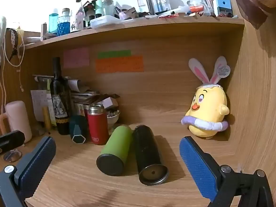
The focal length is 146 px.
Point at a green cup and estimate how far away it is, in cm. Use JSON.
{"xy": [115, 150], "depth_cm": 32.1}
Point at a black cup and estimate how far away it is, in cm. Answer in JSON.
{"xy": [148, 155], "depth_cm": 29.5}
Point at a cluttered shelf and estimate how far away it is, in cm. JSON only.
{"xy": [144, 25], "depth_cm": 32.2}
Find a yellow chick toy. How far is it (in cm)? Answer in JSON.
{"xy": [207, 112], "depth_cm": 37.3}
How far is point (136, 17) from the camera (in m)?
0.332
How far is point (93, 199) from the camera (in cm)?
23.8
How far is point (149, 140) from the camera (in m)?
0.354
